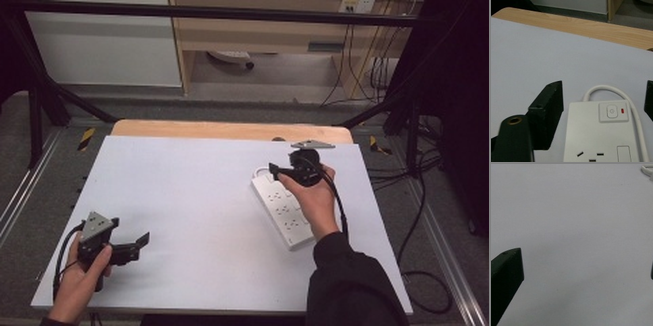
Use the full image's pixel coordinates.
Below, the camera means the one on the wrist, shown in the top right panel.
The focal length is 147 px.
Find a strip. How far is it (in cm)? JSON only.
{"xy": [597, 138], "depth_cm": 17.8}
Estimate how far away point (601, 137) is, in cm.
17.8
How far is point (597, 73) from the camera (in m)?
0.27
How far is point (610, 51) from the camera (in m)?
0.30
